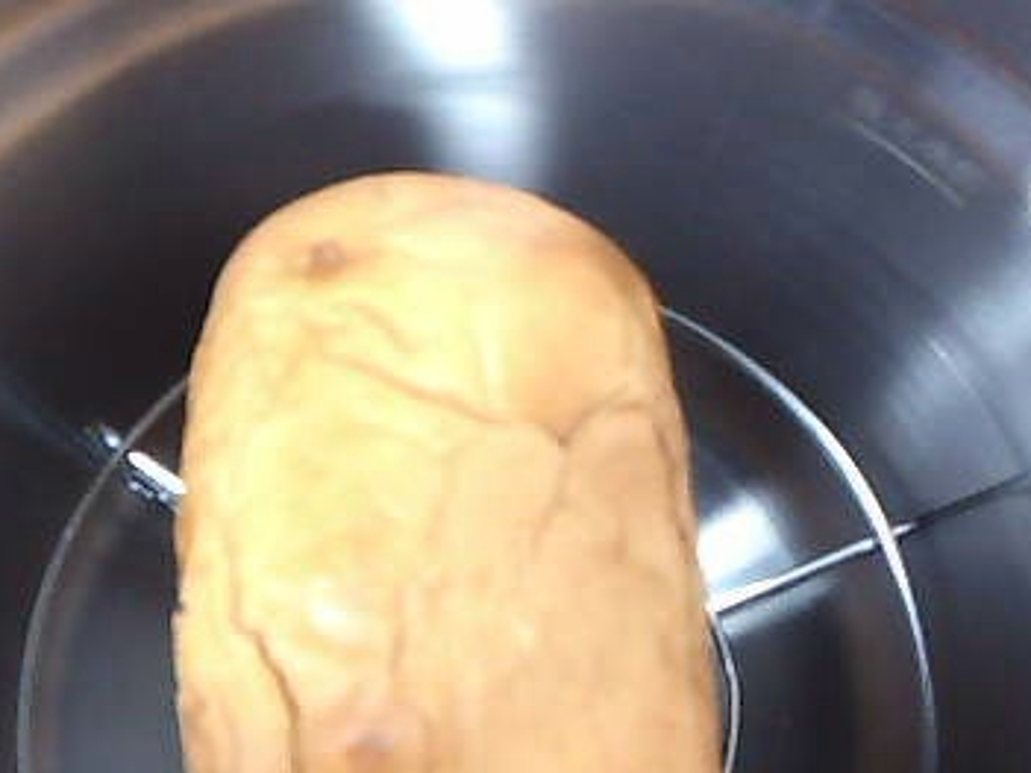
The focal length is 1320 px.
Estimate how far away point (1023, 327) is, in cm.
13.8
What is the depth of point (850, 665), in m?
0.174
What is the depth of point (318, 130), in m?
0.133
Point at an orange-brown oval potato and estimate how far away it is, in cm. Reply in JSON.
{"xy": [450, 724], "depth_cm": 9.1}
